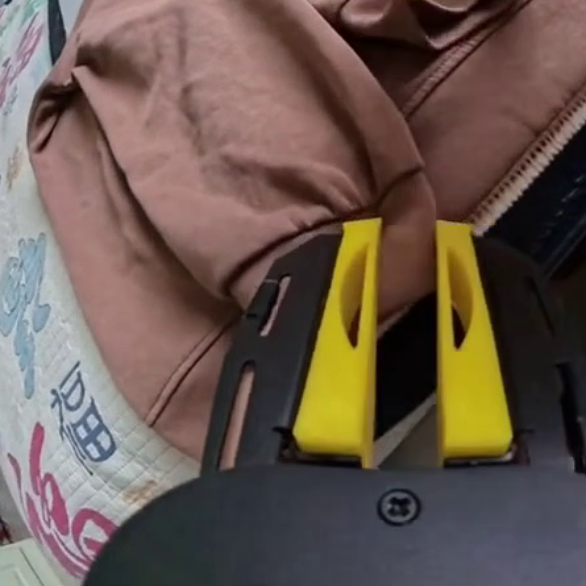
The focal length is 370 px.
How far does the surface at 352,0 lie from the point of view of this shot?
7.8in
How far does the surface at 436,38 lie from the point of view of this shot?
6.7in
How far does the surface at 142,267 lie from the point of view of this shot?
11.4in
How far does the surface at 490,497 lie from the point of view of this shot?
1.9in
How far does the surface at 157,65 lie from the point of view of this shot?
12.1in
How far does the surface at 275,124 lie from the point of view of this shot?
9.0in
